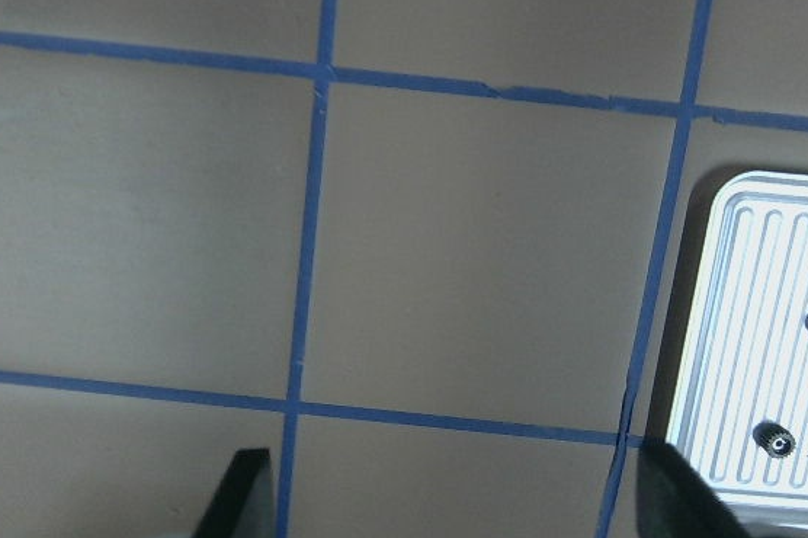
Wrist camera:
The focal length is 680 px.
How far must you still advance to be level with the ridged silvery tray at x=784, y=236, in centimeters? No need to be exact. roughly 30 cm
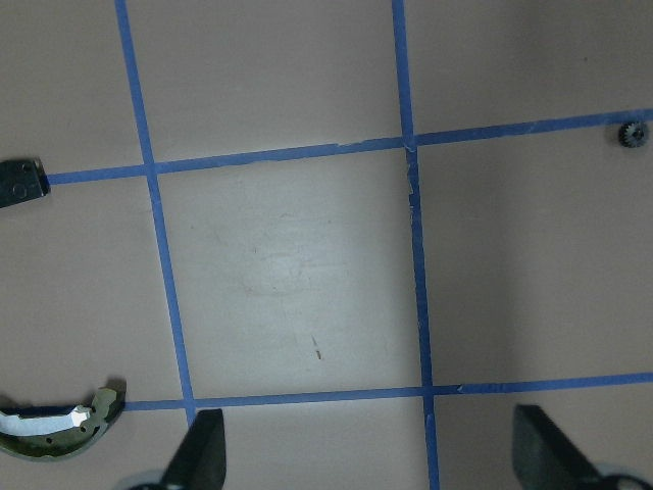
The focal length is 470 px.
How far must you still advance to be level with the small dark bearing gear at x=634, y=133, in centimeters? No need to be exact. roughly 25 cm
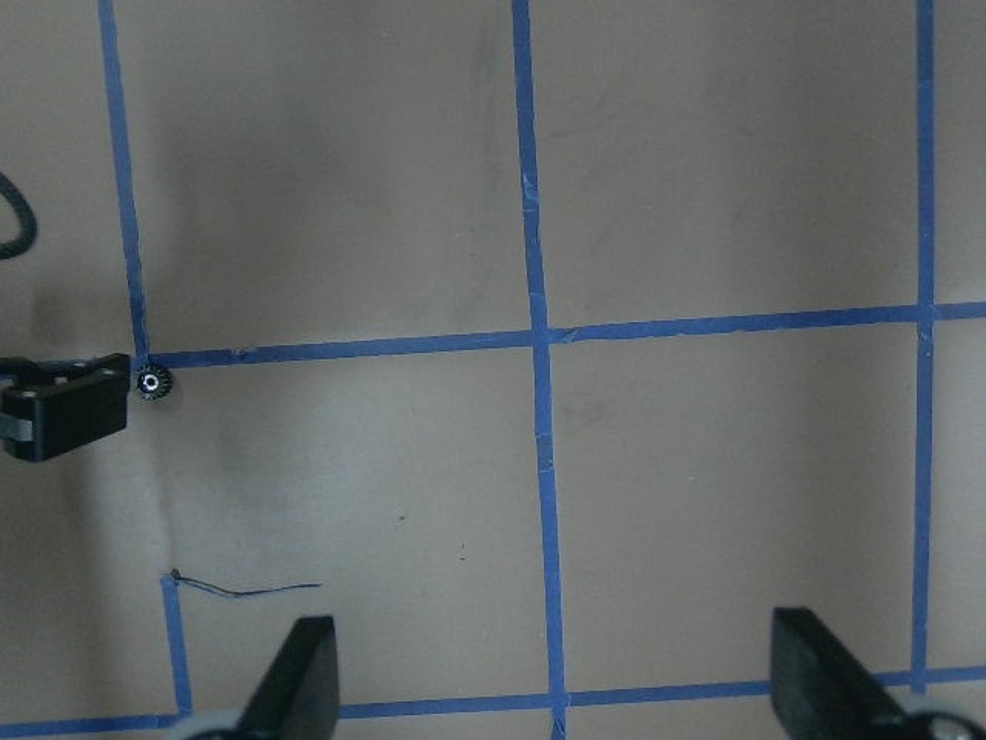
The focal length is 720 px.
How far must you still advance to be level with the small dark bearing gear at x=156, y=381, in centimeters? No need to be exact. roughly 28 cm
